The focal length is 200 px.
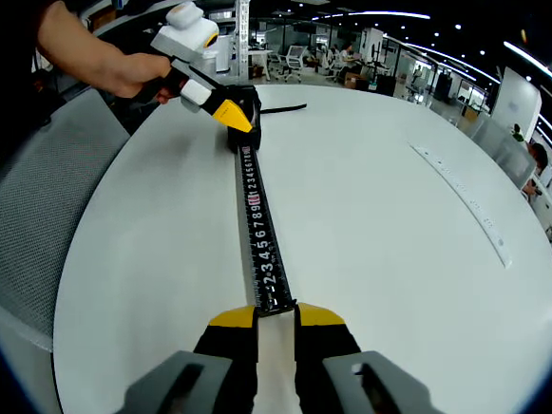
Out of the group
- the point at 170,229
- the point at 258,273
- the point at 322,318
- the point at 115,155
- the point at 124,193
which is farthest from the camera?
the point at 115,155

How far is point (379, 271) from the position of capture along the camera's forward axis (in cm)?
15.3

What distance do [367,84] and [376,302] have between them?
202.75 inches

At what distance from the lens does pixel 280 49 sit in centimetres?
413.0

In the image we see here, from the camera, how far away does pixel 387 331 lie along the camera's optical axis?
116 millimetres

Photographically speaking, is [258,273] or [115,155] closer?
[258,273]

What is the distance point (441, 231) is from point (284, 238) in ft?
0.64

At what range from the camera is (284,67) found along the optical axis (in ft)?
12.79

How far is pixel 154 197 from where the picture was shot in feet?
0.68

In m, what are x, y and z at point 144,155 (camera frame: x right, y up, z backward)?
(-0.216, 0.086, -0.274)

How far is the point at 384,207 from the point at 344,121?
24.7 centimetres

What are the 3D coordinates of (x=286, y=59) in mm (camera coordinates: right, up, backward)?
(221, 3349, -3663)

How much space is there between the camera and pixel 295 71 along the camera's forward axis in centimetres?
399.7

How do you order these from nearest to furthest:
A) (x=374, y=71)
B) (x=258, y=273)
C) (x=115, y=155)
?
(x=258, y=273)
(x=115, y=155)
(x=374, y=71)

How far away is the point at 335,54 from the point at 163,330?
19.622 ft

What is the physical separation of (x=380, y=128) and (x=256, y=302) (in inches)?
16.35

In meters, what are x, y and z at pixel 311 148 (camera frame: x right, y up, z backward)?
(0.051, 0.086, -0.283)

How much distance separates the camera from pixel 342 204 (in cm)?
20.7

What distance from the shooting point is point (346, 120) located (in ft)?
1.24

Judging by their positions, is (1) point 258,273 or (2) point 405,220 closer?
(1) point 258,273

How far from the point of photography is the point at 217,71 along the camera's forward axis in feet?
3.36

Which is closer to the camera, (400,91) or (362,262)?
(362,262)

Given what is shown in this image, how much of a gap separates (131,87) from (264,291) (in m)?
0.27
